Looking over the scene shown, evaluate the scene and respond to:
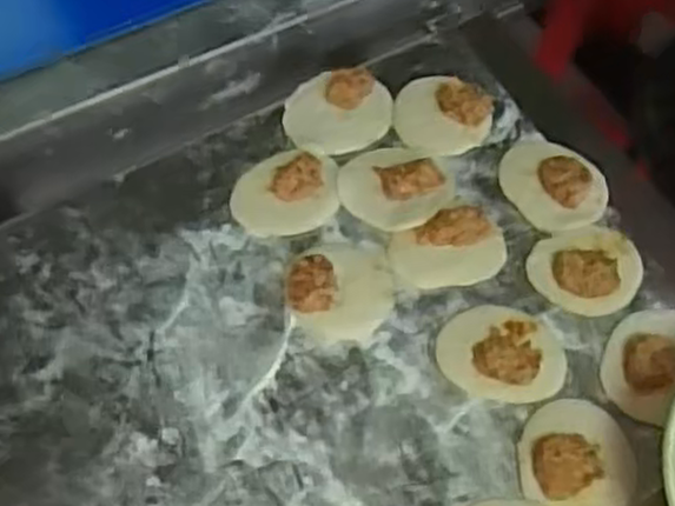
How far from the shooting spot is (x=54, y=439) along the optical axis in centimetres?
66.3

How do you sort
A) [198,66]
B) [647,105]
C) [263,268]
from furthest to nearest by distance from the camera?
[647,105], [198,66], [263,268]

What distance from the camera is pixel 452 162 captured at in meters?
0.777

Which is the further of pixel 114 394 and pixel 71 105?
pixel 71 105

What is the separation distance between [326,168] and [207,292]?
0.493 feet

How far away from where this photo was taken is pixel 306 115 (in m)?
0.814

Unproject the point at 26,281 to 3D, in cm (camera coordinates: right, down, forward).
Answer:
(-25.4, 2.4, 74.0)

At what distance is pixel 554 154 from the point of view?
2.589 feet

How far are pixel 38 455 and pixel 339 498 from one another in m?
0.223

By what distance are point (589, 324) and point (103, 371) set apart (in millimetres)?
382

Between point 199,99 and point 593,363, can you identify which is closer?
point 593,363

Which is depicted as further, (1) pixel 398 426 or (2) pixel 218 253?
(2) pixel 218 253

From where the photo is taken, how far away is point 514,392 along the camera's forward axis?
67.0 cm

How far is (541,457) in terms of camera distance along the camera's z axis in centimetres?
62.9

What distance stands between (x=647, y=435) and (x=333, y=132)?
36.6cm

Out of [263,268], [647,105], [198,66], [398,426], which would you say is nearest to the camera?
[398,426]

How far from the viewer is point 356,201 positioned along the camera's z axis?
0.774m

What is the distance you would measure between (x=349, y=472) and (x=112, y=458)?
0.173 meters

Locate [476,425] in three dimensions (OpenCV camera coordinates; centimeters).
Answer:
(10.4, 12.9, 66.7)

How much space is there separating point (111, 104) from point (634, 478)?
0.533 m

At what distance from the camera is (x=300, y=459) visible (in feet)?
2.167

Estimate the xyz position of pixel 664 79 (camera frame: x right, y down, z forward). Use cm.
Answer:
(35.6, -18.9, 96.7)

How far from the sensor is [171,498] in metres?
0.649
